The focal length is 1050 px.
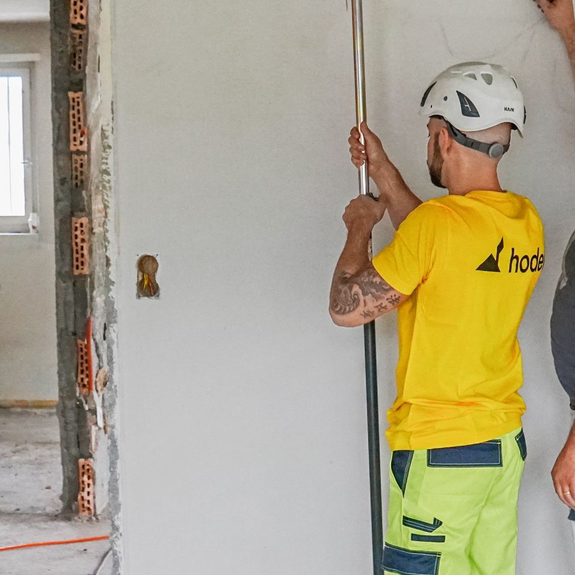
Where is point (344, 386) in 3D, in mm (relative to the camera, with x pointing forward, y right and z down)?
(2741, 150, 261)

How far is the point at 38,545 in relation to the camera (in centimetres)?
422

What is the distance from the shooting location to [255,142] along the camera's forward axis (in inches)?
106

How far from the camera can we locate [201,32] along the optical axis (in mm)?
2685

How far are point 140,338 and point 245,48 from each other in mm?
795

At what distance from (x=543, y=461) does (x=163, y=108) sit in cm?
134

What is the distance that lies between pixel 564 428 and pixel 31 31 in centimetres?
526

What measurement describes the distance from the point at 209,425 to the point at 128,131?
794mm

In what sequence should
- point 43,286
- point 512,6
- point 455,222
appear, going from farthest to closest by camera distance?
point 43,286
point 512,6
point 455,222

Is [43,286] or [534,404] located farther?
[43,286]

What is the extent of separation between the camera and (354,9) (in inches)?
93.8

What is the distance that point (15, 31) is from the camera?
6.96 m

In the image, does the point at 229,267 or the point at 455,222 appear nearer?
the point at 455,222

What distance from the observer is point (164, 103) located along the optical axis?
106 inches

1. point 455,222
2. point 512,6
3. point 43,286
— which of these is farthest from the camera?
point 43,286

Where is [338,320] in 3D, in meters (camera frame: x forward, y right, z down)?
(2.21, 0.11, 0.07)

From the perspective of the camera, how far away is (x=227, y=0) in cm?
268

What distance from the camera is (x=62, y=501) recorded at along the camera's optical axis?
186 inches

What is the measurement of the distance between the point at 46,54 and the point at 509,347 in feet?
17.6

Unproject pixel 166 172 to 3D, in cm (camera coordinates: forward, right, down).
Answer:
(272, -31, -29)

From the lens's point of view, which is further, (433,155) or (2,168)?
(2,168)

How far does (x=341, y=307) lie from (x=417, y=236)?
0.23m
